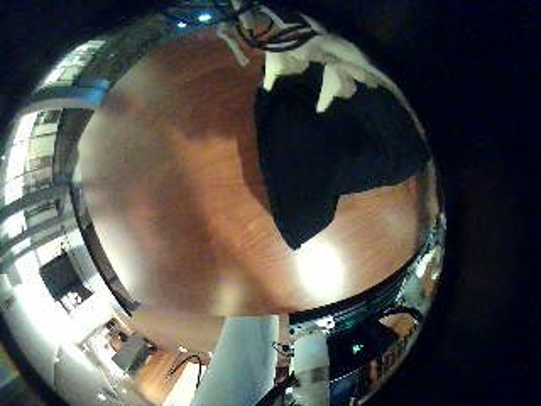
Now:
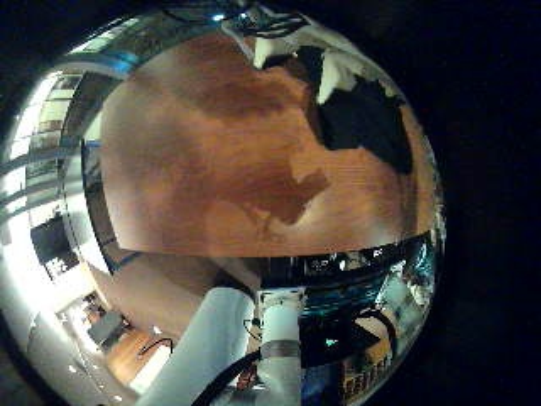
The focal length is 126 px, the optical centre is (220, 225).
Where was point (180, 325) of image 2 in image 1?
[206, 342]
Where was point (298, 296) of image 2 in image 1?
[326, 324]
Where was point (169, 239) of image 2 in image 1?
[187, 303]
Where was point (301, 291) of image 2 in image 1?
[329, 319]
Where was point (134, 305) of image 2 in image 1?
[156, 329]
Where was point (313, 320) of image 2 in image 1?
[340, 333]
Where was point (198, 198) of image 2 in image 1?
[212, 269]
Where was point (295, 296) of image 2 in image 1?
[323, 325]
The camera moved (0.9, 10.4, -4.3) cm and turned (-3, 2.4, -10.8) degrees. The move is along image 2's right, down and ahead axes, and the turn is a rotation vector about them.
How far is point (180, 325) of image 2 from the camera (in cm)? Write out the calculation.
Match in image 1: (206, 342)
Lens distortion: too large to triangulate
Depth by eye ≈ 199.4 cm
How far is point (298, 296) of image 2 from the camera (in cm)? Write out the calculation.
Match in image 1: (326, 324)
Lens distortion: too large to triangulate
Depth by eye ≈ 27.3 cm
